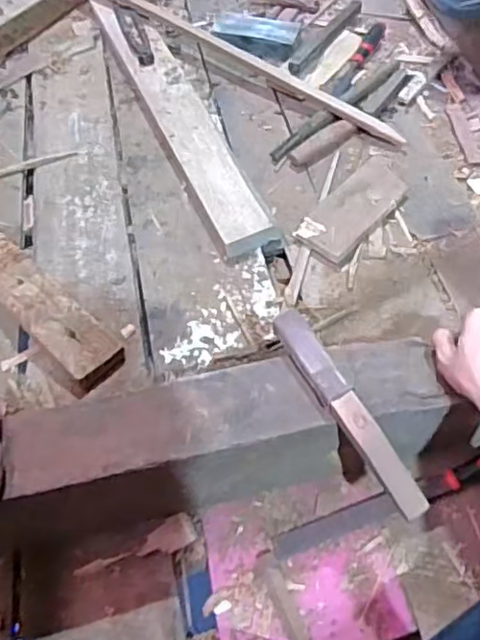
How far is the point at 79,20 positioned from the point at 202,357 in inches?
34.07

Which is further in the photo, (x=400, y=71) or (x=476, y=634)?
(x=400, y=71)

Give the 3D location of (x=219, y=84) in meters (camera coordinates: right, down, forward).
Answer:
(-0.039, -0.446, 1.125)

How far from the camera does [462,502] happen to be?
689mm

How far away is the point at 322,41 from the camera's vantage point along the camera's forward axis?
113.7 centimetres

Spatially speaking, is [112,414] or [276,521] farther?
[276,521]

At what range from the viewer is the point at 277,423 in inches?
23.68

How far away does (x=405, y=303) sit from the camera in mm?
826

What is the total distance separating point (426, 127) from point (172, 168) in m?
0.443

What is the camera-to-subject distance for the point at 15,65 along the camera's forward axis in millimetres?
1237

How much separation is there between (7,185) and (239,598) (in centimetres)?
74.0

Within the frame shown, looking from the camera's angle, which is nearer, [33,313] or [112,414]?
[112,414]

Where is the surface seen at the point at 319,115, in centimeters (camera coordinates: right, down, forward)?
(13.8, -35.8, 103.6)

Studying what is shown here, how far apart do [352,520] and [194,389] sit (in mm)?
239

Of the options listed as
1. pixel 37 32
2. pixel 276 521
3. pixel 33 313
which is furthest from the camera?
pixel 37 32

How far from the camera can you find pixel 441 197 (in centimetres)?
91.5

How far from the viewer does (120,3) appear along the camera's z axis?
47.87 inches

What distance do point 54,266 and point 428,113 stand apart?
0.672m

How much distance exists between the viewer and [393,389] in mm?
603

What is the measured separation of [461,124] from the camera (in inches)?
39.72

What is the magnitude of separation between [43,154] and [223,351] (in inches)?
20.76

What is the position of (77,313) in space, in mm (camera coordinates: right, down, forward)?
(-206, -13, 828)

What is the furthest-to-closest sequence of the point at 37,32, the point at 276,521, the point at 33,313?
the point at 37,32
the point at 33,313
the point at 276,521
